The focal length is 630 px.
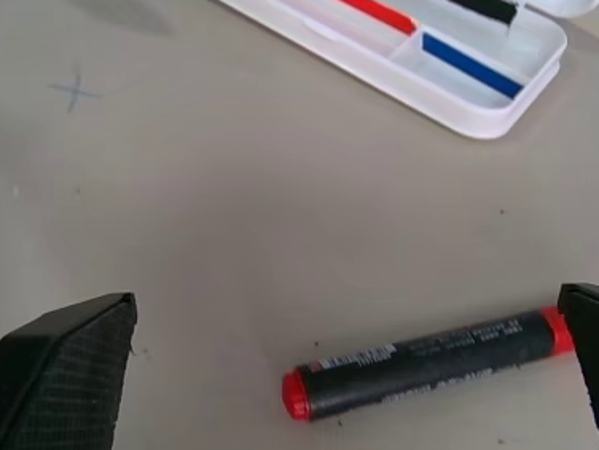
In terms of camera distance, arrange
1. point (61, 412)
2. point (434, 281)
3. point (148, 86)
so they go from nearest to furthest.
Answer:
point (61, 412) < point (434, 281) < point (148, 86)

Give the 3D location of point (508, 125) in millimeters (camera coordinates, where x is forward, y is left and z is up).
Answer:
(295, -98, 46)

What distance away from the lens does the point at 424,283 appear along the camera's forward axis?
24.8 cm

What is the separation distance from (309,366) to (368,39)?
7.56 inches

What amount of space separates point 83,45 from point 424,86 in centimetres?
17.2

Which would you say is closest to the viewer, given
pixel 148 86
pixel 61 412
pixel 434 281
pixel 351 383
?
pixel 61 412

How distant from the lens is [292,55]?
1.061 feet

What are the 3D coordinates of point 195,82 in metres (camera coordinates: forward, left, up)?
(0.311, 0.051, 0.070)

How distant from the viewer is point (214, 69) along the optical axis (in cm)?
31.7

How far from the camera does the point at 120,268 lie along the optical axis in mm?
248

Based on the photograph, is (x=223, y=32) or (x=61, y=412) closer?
(x=61, y=412)

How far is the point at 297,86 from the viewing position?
0.31 metres

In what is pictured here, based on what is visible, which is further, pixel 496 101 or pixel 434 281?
pixel 496 101

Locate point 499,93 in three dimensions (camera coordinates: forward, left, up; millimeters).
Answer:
(314, -99, 65)

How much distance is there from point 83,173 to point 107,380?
204 mm

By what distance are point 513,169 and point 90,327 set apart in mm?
241

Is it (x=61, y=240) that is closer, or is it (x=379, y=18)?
(x=61, y=240)

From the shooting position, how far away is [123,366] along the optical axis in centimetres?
9.7

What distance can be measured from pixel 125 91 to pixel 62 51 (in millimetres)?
44

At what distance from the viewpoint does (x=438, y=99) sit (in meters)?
0.29

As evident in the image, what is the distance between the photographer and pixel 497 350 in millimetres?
215

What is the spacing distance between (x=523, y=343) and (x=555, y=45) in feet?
0.61

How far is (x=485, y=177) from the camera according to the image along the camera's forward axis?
28.2cm
